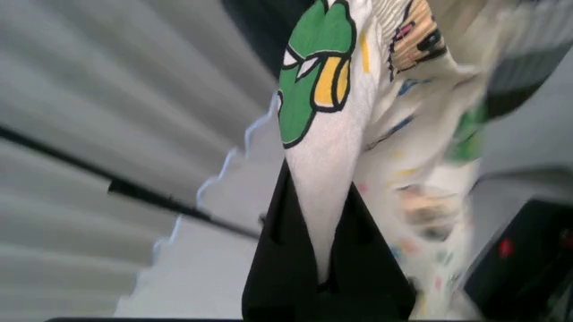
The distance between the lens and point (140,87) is 110 centimeters.
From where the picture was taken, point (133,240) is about 145 centimeters away.
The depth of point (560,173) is 63 centimeters.
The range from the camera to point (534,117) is 89 centimeters.
